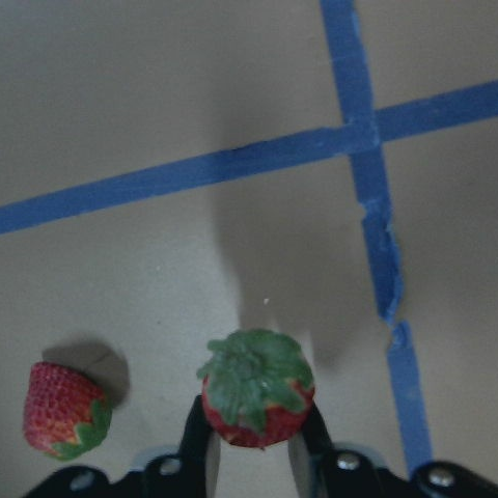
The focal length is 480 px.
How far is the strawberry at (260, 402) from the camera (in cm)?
13.1
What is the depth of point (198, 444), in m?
0.125
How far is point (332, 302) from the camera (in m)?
0.162
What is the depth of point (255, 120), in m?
0.150
